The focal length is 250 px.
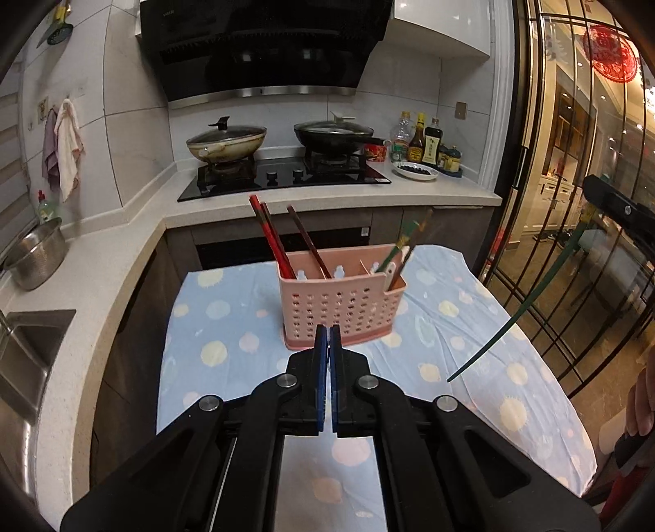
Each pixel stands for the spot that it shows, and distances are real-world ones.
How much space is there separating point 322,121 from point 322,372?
3.326 ft

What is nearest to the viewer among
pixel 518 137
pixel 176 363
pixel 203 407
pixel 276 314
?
pixel 203 407

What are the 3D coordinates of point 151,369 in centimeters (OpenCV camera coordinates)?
(-42.4, 24.8, 45.8)

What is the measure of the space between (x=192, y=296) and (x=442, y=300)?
51.5cm

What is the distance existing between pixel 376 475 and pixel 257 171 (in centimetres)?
101.4

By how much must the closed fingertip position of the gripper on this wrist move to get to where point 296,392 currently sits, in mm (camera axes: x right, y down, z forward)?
(-10, 7, -55)

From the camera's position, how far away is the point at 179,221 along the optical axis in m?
0.65

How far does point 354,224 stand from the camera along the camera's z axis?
833 mm

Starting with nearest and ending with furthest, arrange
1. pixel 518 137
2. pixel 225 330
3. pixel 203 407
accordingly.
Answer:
pixel 203 407 < pixel 225 330 < pixel 518 137

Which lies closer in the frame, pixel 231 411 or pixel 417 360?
pixel 231 411

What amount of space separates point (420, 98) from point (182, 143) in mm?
1281

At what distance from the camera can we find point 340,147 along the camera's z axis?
0.86 metres

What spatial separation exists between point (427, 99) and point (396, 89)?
0.677 ft

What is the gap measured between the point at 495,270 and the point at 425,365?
0.99 metres

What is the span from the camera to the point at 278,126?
1068 millimetres

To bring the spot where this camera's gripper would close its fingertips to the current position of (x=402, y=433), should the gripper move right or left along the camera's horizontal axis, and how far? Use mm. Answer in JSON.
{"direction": "right", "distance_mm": 20}

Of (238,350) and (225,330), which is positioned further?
(225,330)

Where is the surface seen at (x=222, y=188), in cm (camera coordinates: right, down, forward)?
(-35.6, -26.1, 77.1)

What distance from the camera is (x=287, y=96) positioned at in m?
0.99

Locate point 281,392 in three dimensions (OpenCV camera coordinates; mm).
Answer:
(-15, 40, 72)

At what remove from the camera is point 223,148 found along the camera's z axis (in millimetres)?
733

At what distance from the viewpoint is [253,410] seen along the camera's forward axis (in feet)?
0.21

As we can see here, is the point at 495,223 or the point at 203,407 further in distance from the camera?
the point at 495,223

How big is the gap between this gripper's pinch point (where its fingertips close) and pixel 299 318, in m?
0.22

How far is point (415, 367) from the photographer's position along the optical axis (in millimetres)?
362

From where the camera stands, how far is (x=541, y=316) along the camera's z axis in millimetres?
811

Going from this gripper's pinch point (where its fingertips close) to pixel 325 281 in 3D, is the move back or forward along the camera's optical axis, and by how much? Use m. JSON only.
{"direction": "forward", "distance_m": 0.172}
